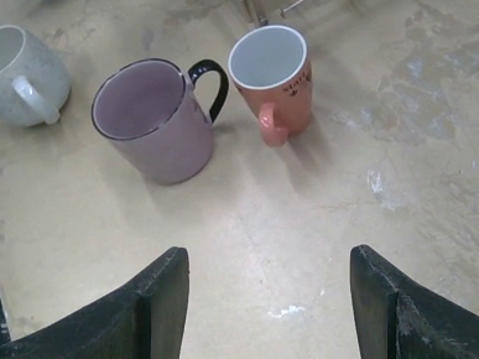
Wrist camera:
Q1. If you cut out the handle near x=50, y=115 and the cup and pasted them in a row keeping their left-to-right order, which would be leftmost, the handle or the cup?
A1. the handle

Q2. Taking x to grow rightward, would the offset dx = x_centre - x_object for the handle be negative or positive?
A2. positive

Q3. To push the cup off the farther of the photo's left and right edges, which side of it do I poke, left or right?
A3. left

